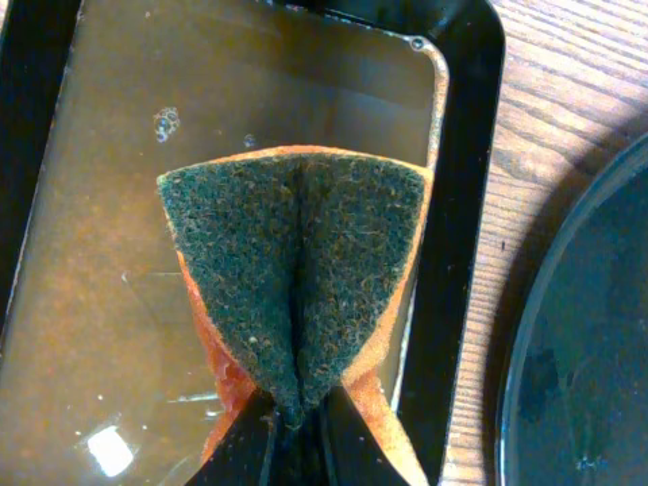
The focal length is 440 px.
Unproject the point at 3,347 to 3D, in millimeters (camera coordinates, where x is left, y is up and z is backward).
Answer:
(129, -42, -168)

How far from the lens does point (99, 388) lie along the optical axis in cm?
17.7

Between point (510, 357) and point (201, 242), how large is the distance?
0.17 meters

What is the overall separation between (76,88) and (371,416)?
0.18 m

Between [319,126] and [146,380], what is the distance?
136mm

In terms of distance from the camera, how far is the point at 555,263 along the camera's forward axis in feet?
0.70

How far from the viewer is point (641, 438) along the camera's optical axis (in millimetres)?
236

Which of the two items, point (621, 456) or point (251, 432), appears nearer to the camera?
point (251, 432)

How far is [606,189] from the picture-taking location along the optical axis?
9.02 inches

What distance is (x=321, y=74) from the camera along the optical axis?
0.20 m

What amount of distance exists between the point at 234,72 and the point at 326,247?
0.457 feet

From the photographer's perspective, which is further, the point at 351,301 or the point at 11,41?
the point at 11,41

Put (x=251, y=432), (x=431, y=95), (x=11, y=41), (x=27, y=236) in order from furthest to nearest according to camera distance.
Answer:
(x=431, y=95)
(x=27, y=236)
(x=11, y=41)
(x=251, y=432)

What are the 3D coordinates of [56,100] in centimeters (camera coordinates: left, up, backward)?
(11.2, 6.0, -17.6)

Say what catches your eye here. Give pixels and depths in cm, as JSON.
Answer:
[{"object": "sponge", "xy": [294, 270], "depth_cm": 9.0}]

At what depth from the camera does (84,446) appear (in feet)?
0.57

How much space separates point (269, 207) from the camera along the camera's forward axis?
89 mm

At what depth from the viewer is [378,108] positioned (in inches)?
8.26
